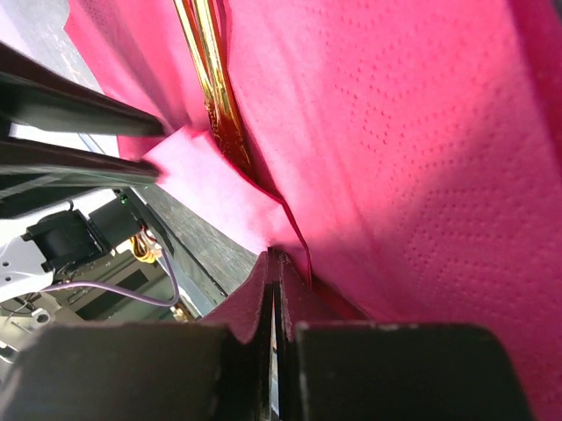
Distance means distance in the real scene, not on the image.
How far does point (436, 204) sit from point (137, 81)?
0.500ft

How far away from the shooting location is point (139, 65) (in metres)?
0.15

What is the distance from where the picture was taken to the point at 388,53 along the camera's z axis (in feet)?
0.18

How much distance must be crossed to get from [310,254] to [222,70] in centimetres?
6.8

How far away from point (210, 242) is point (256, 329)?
0.663ft

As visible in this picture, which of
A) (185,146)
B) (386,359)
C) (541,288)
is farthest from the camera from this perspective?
(185,146)

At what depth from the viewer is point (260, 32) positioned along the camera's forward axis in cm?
7.7

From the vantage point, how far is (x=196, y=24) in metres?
0.09

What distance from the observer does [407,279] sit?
0.279 ft

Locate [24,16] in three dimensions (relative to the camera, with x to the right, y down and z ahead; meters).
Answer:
(-0.264, -0.202, 0.352)

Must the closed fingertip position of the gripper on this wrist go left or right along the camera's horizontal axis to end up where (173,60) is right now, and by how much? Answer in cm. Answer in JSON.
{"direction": "left", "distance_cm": 3.5}

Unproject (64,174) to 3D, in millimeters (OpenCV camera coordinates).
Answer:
(-86, -15, 136)

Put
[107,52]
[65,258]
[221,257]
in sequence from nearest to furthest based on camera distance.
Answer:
[107,52]
[221,257]
[65,258]

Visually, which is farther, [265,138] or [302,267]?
[302,267]

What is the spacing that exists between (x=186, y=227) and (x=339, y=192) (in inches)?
9.79

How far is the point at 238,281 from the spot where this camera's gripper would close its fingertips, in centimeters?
12.9

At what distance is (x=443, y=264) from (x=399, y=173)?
22mm

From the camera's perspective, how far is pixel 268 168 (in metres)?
0.11

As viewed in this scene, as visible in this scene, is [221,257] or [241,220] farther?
[221,257]

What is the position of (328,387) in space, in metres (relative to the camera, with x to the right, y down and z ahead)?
(0.004, 0.016, 0.030)

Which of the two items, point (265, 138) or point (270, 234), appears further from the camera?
point (270, 234)

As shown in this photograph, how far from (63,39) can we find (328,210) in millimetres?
275

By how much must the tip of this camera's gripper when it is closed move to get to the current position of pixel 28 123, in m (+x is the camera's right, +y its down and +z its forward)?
(-0.117, -0.063, 0.012)

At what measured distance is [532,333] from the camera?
0.07m

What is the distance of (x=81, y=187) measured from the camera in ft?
0.52

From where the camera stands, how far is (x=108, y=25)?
0.15 m

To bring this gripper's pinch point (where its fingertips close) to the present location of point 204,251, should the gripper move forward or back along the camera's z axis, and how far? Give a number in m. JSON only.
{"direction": "forward", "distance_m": 0.164}
